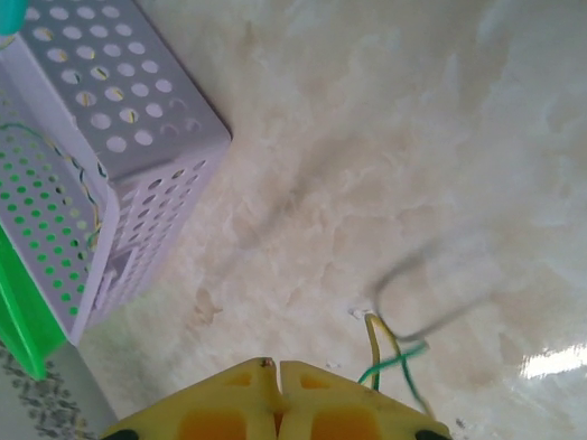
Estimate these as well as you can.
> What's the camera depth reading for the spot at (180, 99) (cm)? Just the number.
24.1
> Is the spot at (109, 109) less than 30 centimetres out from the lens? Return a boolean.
true
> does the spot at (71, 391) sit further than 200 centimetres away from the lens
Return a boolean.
false
